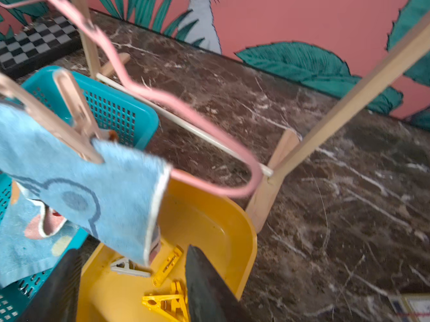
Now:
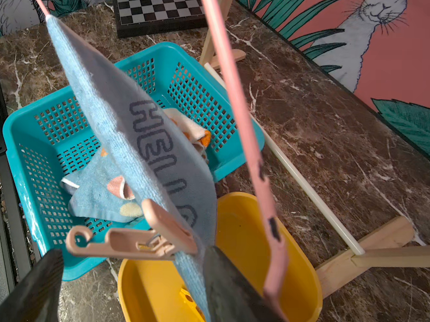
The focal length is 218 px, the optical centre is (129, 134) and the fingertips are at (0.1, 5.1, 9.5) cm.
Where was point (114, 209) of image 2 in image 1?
[47, 255]
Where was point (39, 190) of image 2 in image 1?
out of view
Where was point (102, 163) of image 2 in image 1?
[15, 212]
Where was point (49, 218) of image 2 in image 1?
out of view
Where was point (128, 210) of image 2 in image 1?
[61, 247]
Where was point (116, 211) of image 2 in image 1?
[49, 256]
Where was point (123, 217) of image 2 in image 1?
[58, 257]
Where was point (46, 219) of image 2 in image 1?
out of view
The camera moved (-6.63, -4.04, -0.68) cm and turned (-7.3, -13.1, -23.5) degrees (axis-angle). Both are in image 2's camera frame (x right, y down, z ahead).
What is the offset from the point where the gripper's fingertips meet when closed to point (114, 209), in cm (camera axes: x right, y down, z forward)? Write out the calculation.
Match in image 1: (47, 255)
Lens distortion: small
With the camera's turn undone = (47, 255) rotated by (7.3, 13.1, 23.5) degrees = (71, 187)
Parallax in x = 71 − 114 = -43 px
Pixels from centre = 71 − 129 = -58 px
Depth = (focal length × move right − pixels from centre × move ahead) ÷ parallax = (218 × (-6.63) − (-58) × (-0.68)) ÷ (-43) = (-1445.34 − 39.44) ÷ (-43) = -1484.78 ÷ (-43) = 34.5 cm
Right of the camera ≈ -2.3 cm
Down from the camera ≈ 11.0 cm
From the fingertips = (right, down, depth) − fingertips = (-2.3, 11.0, 34.5) − (0.1, 5.1, 9.5) = (-2.4, 5.9, 25.0) cm
Between the fingers? no
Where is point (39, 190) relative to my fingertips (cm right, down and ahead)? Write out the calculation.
Match in image 1: out of view, so can't triangulate
Depth ≈ 32.6 cm
Right of the camera ≈ -13.5 cm
Down from the camera ≈ 7.8 cm
From the fingertips = (right, down, depth) − fingertips = (-13.5, 7.8, 32.6) − (0.1, 5.1, 9.5) = (-13.6, 2.7, 23.1) cm
Between the fingers? no
